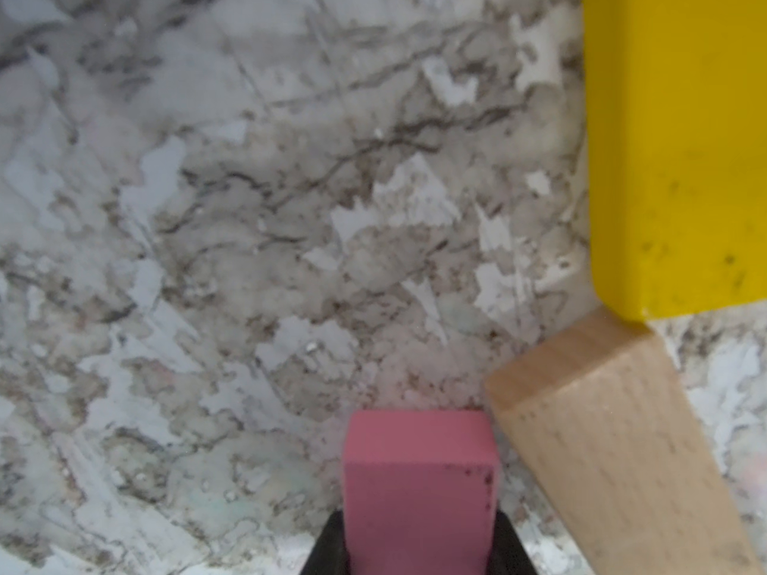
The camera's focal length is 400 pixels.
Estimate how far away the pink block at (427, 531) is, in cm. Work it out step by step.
True span ≈ 2.6 cm
Endpoints: (345, 531), (492, 531)
Span in the image = 492 - 345 = 147 px
Distance = focal length × true span / span in the image = 400 × 2.6 / 147 = 7.1 cm
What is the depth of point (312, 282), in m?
0.076
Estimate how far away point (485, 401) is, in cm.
8.4
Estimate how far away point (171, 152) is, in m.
0.068
